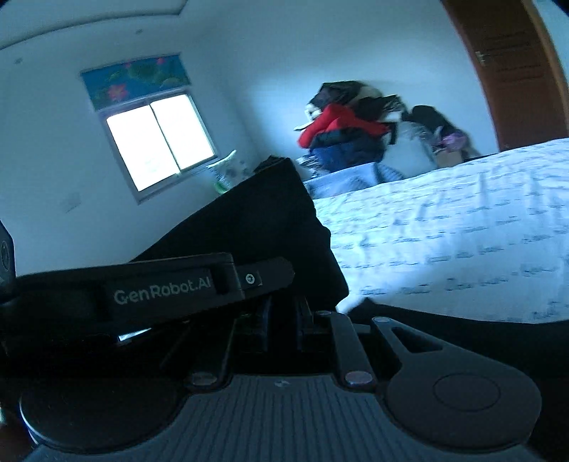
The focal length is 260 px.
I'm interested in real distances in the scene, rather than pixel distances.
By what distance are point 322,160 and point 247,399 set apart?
212.8cm

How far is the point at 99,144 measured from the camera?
6.544 feet

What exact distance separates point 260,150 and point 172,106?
1229 millimetres

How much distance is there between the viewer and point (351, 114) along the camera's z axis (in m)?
2.005

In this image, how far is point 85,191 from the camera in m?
1.891

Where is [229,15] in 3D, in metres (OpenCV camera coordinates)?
(-0.664, -2.687, 2.312)

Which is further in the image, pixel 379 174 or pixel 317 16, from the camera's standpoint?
pixel 317 16

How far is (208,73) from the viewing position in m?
2.826

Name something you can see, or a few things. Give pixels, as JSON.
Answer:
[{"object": "window", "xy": [160, 142]}, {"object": "black pants", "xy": [256, 227]}]

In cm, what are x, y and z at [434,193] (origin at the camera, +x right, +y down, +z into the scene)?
(33.2, -10.0, 51.9)

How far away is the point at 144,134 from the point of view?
7.728 feet

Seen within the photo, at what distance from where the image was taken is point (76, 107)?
70.76 inches

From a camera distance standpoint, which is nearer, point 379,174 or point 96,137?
point 379,174

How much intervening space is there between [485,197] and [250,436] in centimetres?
52.9

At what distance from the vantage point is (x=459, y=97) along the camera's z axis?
5.577 ft

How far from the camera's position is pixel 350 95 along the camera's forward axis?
2067 millimetres

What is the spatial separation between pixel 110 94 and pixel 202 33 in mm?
1495

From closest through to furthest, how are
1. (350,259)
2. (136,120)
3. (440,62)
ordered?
(350,259) → (440,62) → (136,120)
